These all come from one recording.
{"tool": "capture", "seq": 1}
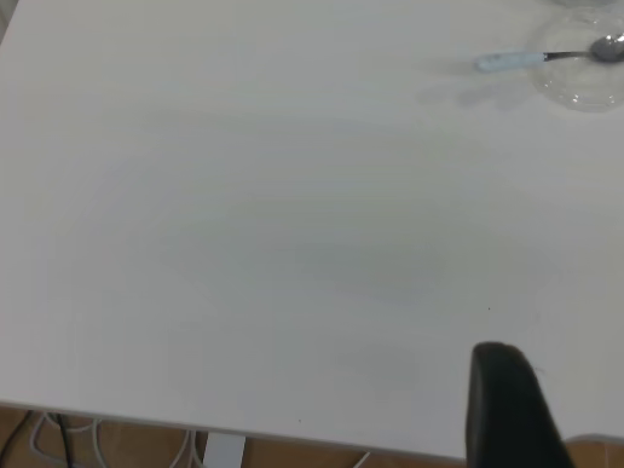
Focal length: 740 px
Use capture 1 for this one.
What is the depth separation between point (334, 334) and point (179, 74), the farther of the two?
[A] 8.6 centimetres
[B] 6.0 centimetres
A
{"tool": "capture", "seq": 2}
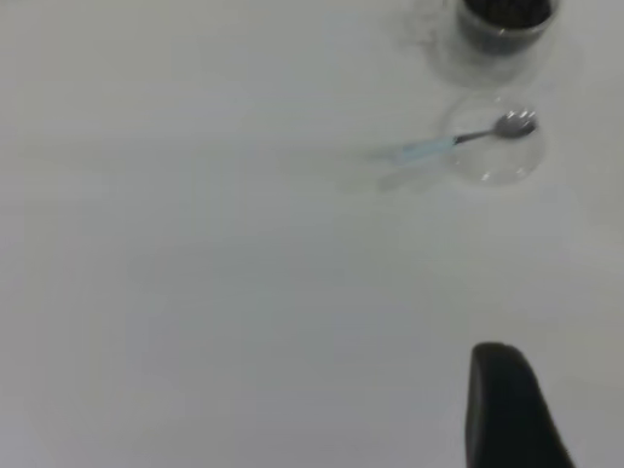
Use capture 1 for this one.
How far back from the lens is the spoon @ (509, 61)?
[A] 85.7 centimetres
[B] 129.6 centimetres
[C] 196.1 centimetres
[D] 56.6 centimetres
D
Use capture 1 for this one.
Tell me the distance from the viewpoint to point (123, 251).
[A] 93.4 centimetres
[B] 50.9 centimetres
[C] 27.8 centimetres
B
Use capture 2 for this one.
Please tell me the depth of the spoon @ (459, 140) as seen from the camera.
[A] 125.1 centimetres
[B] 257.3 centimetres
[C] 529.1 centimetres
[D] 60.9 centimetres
D
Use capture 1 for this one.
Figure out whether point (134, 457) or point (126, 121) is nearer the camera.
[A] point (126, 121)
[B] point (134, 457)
A
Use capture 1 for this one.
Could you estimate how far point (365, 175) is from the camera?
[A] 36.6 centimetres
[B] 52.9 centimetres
B
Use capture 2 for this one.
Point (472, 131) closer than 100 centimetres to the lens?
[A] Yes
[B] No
A
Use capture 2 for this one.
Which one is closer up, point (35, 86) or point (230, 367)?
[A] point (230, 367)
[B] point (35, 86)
A
